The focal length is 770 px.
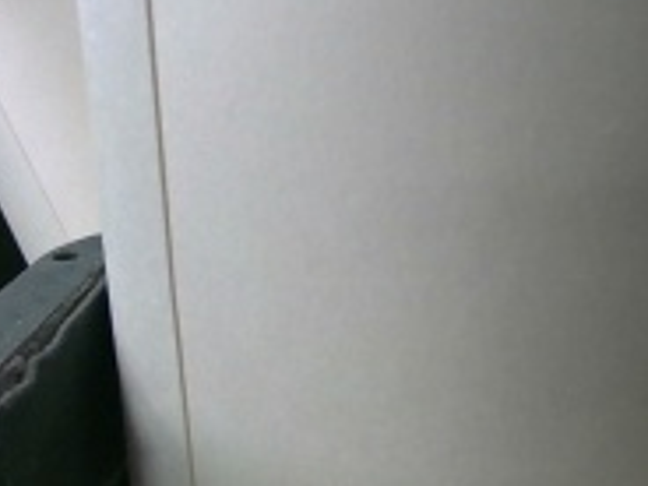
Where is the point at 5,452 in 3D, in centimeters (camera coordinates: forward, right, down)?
(6.7, -2.6, 1.8)

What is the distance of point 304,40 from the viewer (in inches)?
2.26

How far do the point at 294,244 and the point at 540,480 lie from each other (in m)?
0.028

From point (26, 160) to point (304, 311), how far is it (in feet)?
0.610

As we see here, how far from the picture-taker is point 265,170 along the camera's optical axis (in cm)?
6.1

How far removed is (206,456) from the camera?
0.071 meters

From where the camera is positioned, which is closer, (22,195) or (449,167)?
(449,167)

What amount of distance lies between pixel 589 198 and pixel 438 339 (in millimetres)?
16

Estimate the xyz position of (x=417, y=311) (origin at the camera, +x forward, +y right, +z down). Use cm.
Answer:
(6.0, 0.8, 0.5)

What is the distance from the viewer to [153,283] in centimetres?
7.1

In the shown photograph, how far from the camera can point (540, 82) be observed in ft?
0.181

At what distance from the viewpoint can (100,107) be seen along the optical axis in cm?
7.3

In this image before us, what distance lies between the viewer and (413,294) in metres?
0.060

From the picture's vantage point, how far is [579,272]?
0.059 meters

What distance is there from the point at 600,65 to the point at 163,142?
0.118ft

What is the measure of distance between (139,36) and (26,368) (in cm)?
3.1

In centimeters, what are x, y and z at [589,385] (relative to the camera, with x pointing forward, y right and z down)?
(6.1, 2.2, 1.2)

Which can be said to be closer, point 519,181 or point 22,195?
point 519,181

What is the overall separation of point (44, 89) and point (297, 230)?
18.4 centimetres

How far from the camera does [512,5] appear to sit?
54 mm
